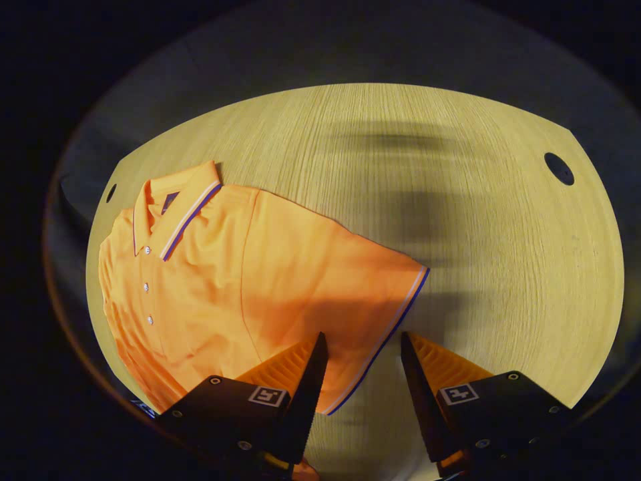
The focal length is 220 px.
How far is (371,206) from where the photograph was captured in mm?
152

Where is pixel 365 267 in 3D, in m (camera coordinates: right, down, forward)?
(0.030, 0.020, 0.139)

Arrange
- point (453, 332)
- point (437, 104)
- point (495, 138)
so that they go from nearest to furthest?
1. point (453, 332)
2. point (495, 138)
3. point (437, 104)

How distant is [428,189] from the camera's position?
0.146 metres

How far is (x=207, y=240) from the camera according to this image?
0.174m

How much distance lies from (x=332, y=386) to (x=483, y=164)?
243 millimetres

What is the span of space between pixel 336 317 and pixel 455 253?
96mm

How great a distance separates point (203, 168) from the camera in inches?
7.79

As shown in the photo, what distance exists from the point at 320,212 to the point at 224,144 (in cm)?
17.0

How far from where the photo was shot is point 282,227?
0.160m

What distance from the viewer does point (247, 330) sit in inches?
5.66

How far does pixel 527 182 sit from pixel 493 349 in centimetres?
17.2

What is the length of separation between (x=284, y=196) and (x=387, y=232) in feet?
0.294

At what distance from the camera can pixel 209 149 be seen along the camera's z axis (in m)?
0.222

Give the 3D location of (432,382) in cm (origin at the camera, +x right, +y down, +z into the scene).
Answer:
(4.7, 7.4, 6.7)

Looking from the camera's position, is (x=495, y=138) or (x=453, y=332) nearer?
(x=453, y=332)

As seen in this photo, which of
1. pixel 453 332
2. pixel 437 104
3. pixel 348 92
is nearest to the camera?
pixel 453 332

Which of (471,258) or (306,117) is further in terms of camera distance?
(306,117)

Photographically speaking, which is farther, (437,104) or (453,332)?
(437,104)

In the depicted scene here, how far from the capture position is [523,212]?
0.117m

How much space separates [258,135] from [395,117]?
5.84 inches

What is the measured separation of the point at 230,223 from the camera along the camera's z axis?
0.563ft

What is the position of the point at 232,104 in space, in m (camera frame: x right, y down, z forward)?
(-0.153, -0.239, 0.251)
